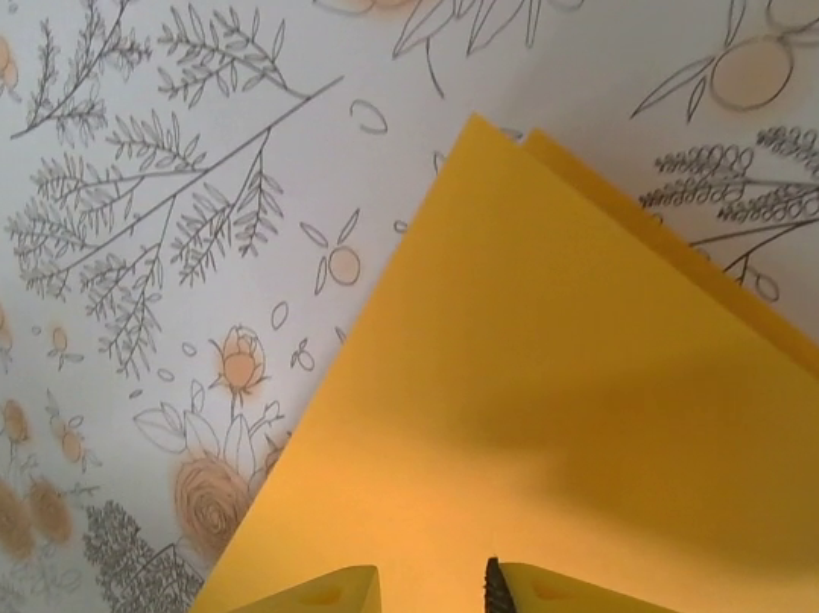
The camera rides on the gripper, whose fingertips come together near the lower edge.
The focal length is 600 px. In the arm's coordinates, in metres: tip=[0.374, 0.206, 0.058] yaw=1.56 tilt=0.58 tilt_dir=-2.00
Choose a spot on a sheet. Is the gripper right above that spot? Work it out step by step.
Sheet: pixel (275, 178)
Spot straight below the gripper: (520, 505)
Offset right in the image ≈ -0.069 m
Offset up in the image ≈ 0.068 m
Image right, in the arm's axes = (cos(yaw), sin(yaw)) = (cos(1.56), sin(1.56)) = (0.011, 1.000)
Image up, in the arm's axes = (-sin(yaw), cos(yaw)) = (-1.000, 0.011)
Move = offset right × image right + offset up × image up = -0.069 × (0.011, 1.000) + 0.068 × (-1.000, 0.011) = (-0.069, -0.068) m
Goal = tip + move = (0.374, 0.206) + (-0.069, -0.068) = (0.305, 0.138) m
Length of the move = √((-0.069)² + (-0.068)²) = 0.097 m
Lined up (within 0.02 m)? 0.097 ≥ 0.02, so no
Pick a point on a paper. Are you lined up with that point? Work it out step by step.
Paper: pixel (538, 398)
Spot straight below the gripper: (520, 505)
Offset right in the image ≈ 0.004 m
Offset up in the image ≈ 0.023 m
Image right, in the arm's axes = (cos(yaw), sin(yaw)) = (cos(1.56), sin(1.56)) = (0.011, 1.000)
Image up, in the arm's axes = (-sin(yaw), cos(yaw)) = (-1.000, 0.011)
Move = offset right × image right + offset up × image up = 0.004 × (0.011, 1.000) + 0.023 × (-1.000, 0.011) = (-0.023, 0.004) m
Goal = tip + move = (0.374, 0.206) + (-0.023, 0.004) = (0.351, 0.210) m
Length of the move = √((-0.023)² + 0.004²) = 0.023 m
Lined up (within 0.02 m)? 0.023 ≥ 0.02, so no
